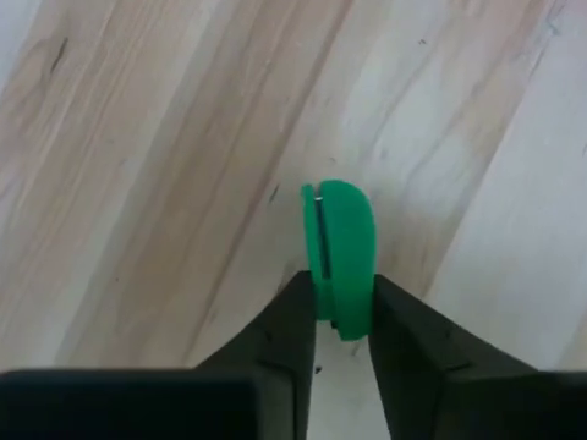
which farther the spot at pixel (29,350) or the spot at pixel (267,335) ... the spot at pixel (29,350)
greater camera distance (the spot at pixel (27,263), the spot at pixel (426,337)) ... the spot at pixel (27,263)
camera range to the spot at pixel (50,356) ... 4.5 inches
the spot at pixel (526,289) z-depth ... 4.3 inches
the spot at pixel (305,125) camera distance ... 4.3 inches
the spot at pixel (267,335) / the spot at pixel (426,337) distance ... 1.1 inches
